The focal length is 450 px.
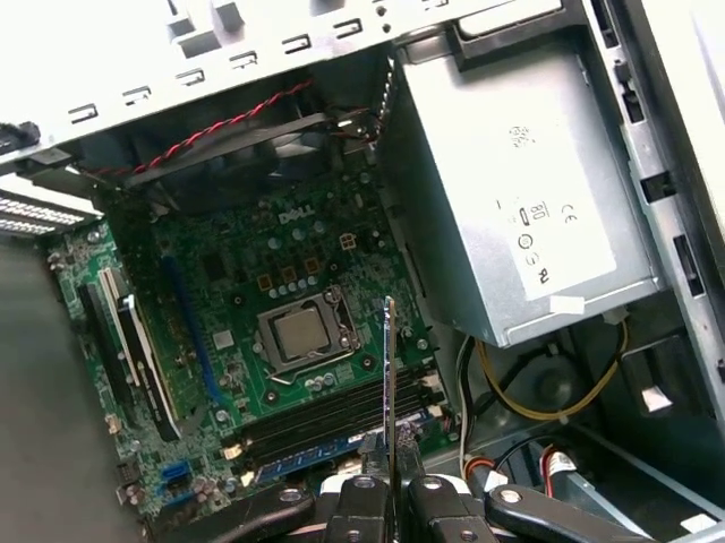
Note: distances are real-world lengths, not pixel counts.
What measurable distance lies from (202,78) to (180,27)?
19.2cm

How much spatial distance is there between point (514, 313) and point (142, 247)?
0.231 metres

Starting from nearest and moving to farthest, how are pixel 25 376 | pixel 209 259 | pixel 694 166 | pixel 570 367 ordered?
pixel 694 166, pixel 25 376, pixel 209 259, pixel 570 367

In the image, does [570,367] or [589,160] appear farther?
[570,367]

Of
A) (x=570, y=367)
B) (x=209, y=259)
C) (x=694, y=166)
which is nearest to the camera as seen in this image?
(x=694, y=166)

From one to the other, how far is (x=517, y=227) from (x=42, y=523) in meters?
0.299

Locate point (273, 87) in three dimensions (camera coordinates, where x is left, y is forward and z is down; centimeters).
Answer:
(3.7, 19.0, -8.1)

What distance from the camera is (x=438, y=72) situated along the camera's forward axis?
0.640ft

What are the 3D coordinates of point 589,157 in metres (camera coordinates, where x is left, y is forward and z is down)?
(-0.101, 0.198, -0.053)

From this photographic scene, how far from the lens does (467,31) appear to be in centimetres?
18.5

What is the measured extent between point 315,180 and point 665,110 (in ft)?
0.722

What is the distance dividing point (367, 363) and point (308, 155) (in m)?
0.159

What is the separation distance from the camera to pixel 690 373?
19.8 centimetres

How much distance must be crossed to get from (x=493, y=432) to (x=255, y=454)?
0.182 metres

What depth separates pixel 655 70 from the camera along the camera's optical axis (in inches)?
7.34

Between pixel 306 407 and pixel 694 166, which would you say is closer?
pixel 694 166

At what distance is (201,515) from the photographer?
324mm

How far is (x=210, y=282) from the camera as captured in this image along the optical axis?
33.1cm

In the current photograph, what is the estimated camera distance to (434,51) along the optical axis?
19.4cm

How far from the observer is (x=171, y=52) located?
34.1cm

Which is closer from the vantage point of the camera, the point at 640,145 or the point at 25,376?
the point at 640,145

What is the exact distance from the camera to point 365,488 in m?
0.116

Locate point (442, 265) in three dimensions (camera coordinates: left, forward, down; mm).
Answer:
(-46, 255, -7)
